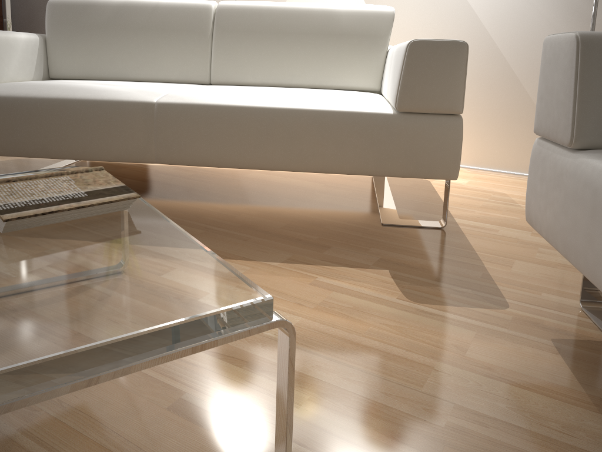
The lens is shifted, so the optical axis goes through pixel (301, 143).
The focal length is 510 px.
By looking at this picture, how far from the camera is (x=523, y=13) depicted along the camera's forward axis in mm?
2361

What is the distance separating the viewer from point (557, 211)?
0.91 meters

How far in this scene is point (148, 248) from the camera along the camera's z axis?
711mm

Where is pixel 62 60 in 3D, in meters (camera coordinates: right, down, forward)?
(-0.99, -0.34, 2.13)

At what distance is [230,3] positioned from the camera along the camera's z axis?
211 cm

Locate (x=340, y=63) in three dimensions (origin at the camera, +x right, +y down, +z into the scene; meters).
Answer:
(0.15, -0.32, 2.03)

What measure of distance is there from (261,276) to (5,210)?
2.06 ft

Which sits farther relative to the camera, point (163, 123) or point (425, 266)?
point (163, 123)

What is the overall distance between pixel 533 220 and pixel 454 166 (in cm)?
42

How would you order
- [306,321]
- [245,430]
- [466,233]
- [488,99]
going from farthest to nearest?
[488,99]
[466,233]
[306,321]
[245,430]

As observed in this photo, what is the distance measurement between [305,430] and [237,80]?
59.9 inches

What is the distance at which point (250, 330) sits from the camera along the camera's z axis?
568 mm

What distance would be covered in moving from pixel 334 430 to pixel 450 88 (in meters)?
0.95

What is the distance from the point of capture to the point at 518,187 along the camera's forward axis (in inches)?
86.7

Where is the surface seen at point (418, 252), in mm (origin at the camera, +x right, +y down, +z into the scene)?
(322, 299, 1411)

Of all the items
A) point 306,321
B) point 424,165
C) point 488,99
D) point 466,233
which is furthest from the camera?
point 488,99

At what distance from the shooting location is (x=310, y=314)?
1.05 m

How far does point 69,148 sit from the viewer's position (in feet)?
5.06

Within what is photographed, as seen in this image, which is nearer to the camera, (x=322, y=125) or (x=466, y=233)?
(x=322, y=125)

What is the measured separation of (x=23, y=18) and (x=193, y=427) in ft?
14.4

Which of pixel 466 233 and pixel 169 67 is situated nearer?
pixel 466 233

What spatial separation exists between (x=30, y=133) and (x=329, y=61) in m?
1.08

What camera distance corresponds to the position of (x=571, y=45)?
0.89m
